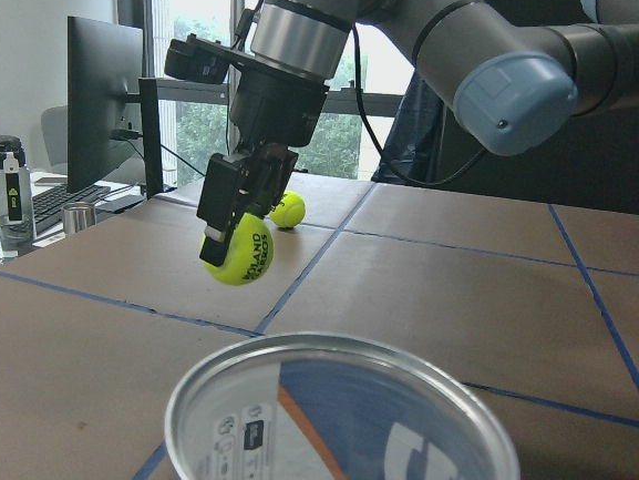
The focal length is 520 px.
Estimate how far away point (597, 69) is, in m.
0.408
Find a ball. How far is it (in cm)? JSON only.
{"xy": [248, 257], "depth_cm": 45.2}
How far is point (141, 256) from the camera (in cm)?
78.4
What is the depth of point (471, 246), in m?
0.889
